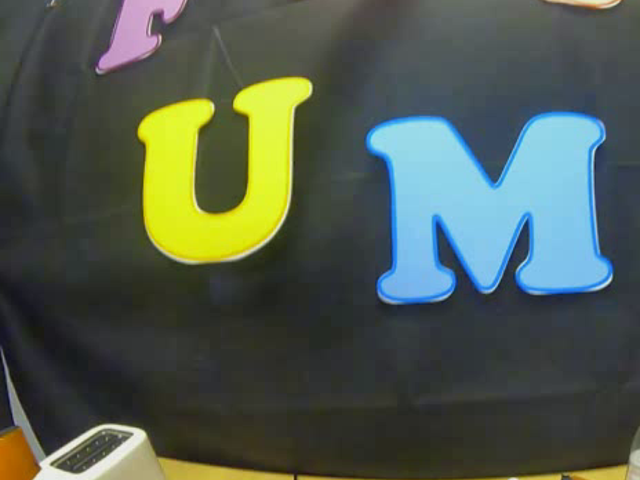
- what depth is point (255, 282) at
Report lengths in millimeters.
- 699 mm.
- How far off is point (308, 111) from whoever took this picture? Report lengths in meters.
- 0.681 m.
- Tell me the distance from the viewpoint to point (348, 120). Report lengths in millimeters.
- 663 mm.
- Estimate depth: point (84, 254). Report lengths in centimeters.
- 79.3 cm.
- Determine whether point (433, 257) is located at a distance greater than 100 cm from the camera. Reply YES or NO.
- NO.
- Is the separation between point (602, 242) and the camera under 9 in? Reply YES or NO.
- NO.
